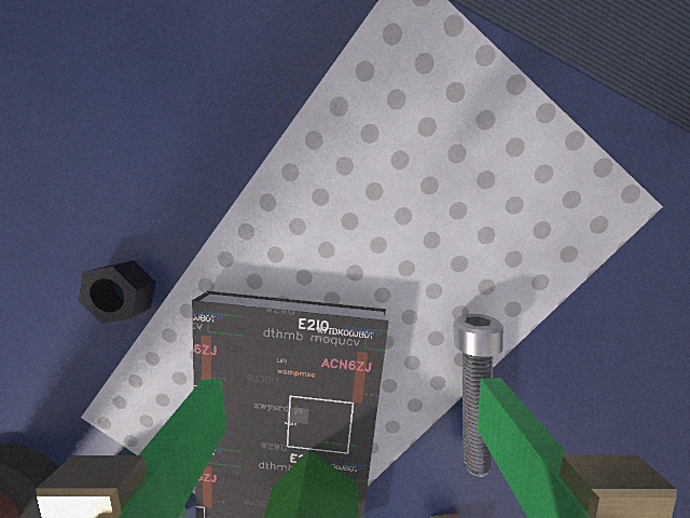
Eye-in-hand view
What's the along-axis gap between the gripper tips and the book at (286, 393)?

around 0.085 m

Which way to the book at (286, 393) from the tool tip, left or right?

left

The bolt at (472, 373) sideways from the fingers: how far?

right: 0.085 m

Does the nut at (106, 295) lie left or right of the jaws?

left

How far does the point at (505, 194) sit to either side of the jaws?

right: 0.105 m

how far is the point at (368, 66) off the gripper centerline, left or right?

right: 0.011 m

Tell me how far into the scene the point at (118, 247) sits, measured from the camera.

around 0.216 m

Would a move to the left bring the gripper in line with the point at (118, 247)?

yes

